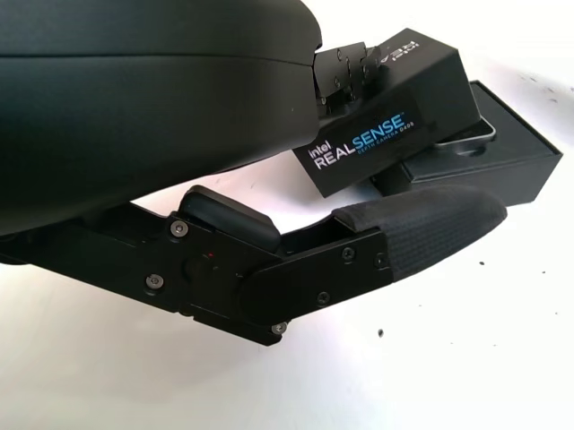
Input: ok so pixel (358, 194) and pixel (89, 106), which one is further away from the camera in this shot
[a] pixel (358, 194) [b] pixel (89, 106)
Output: [a] pixel (358, 194)
Input: If I drew a straight line from pixel (89, 106) to pixel (358, 194), how long would it be?
[a] 92mm [b] 382mm [c] 187mm [d] 778mm
Output: [c] 187mm
